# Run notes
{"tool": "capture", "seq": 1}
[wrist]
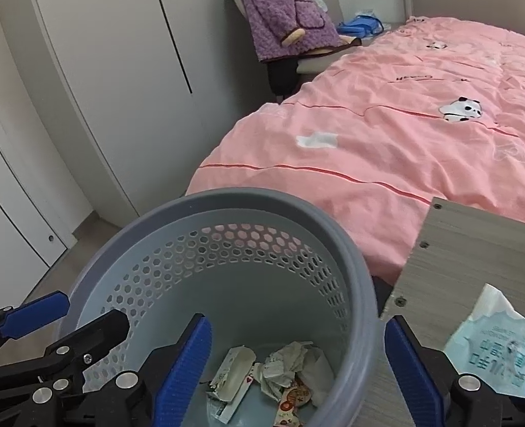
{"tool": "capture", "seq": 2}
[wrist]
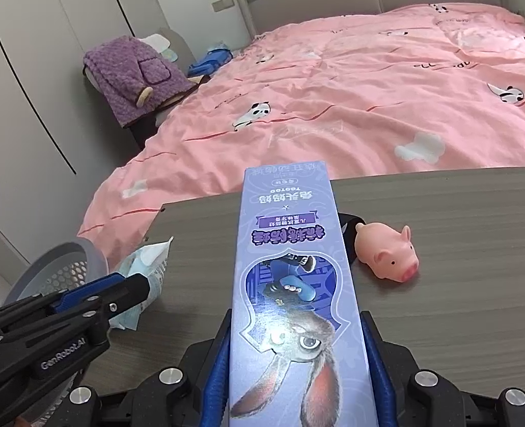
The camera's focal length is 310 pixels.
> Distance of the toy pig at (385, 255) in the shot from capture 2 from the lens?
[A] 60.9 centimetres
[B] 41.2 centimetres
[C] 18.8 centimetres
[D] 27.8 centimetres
[C]
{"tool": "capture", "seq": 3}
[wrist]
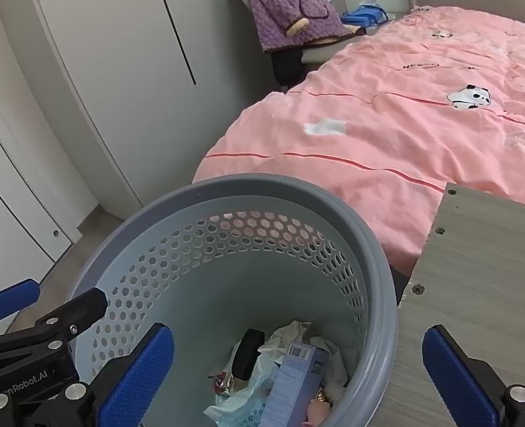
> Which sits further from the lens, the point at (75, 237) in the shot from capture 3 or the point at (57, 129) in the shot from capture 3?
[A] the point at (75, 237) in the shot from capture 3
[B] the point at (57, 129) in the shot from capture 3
[A]
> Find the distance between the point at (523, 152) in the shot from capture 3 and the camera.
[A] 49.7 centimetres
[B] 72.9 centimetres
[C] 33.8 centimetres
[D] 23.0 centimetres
[C]
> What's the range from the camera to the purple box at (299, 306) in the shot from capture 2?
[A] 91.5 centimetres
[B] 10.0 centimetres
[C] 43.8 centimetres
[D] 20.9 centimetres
[B]
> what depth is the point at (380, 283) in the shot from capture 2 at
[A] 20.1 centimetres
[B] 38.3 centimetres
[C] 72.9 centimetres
[A]
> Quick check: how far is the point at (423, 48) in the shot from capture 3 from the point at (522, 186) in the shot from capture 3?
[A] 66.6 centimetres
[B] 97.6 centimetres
[A]
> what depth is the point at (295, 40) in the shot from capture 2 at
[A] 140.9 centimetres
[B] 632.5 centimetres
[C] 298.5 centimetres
[A]
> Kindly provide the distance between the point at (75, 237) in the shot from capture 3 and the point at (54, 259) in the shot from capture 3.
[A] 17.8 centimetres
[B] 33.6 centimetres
[A]
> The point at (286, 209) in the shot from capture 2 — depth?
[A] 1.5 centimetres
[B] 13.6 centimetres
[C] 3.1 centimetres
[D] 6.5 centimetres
[B]
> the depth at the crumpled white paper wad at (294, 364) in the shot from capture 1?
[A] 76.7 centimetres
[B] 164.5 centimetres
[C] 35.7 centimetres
[C]
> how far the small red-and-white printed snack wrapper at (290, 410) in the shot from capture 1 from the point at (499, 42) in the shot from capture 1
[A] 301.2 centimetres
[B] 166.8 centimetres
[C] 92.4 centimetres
[B]
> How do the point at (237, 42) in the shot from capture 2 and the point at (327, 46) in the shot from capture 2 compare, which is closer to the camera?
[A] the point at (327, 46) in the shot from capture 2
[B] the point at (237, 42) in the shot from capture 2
[A]
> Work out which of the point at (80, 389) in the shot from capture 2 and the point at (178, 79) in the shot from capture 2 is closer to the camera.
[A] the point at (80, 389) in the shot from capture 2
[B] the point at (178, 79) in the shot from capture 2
[A]
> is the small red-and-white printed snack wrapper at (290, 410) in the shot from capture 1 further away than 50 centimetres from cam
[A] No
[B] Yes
[A]
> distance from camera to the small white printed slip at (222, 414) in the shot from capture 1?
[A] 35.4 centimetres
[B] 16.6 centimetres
[A]
